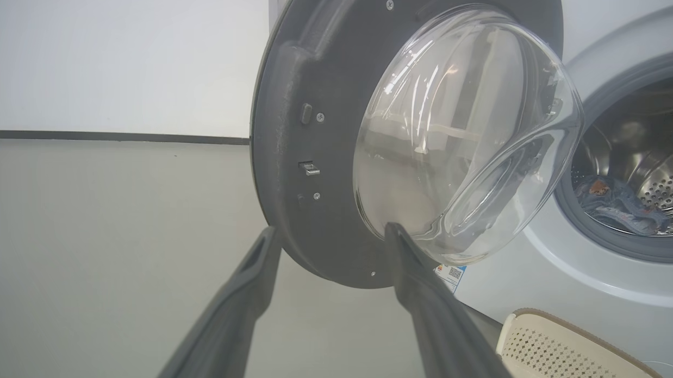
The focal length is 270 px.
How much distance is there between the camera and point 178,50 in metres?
1.23

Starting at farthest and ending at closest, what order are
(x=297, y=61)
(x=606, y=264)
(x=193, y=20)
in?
(x=193, y=20)
(x=606, y=264)
(x=297, y=61)

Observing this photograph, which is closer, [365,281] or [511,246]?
[365,281]

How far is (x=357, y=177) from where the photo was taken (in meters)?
0.27

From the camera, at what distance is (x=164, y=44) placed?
121.0cm

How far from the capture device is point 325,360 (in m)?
0.51

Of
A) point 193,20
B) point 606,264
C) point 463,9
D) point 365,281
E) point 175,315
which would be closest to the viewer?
point 463,9

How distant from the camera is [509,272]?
1.808 ft

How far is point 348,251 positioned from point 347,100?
170 mm

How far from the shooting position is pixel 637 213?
0.48 meters

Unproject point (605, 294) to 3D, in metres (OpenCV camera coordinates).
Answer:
(0.501, 0.196, 0.452)

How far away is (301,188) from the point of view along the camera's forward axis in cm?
24.1

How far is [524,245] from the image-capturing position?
516 millimetres

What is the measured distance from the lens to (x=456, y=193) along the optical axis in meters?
0.26

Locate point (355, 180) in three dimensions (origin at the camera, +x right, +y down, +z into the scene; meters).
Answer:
(0.020, -0.008, 0.268)

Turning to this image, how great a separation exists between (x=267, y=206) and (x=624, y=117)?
88.1 centimetres

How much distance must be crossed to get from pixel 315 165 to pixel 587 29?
1.548 feet

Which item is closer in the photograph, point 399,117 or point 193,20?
point 399,117

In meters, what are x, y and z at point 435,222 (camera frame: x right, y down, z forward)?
(0.099, 0.034, 0.259)

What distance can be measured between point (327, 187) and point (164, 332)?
523mm

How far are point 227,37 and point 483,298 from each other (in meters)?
1.44

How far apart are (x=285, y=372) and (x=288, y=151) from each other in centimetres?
47.1
